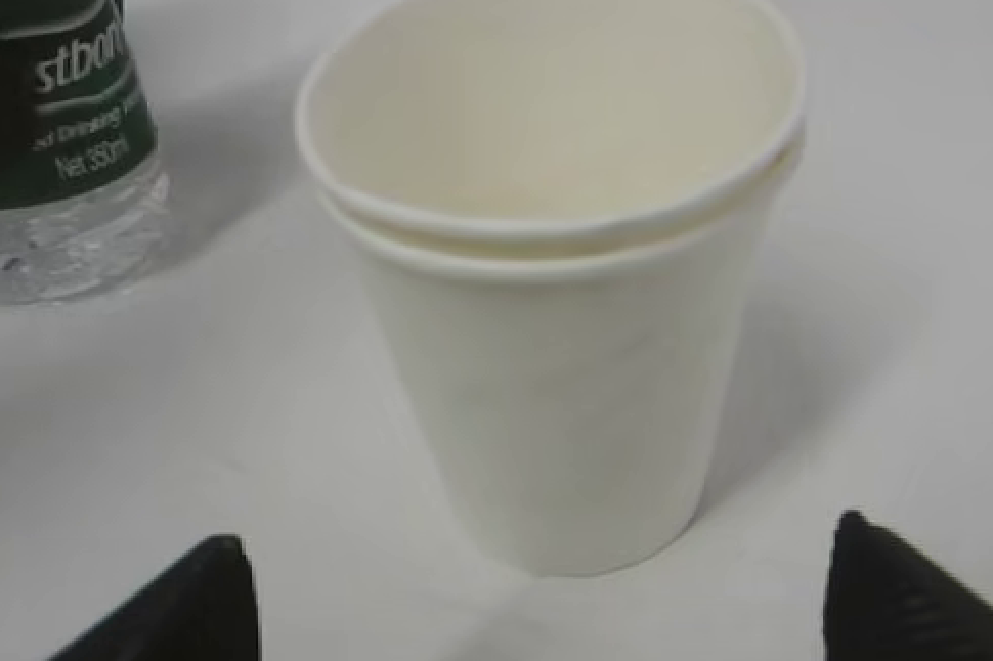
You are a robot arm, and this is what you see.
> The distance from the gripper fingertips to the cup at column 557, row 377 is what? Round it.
Approx. 4 cm
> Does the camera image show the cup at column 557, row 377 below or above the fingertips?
Above
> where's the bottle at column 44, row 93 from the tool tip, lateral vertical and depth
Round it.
Left by 11 cm / up by 4 cm / forward by 14 cm
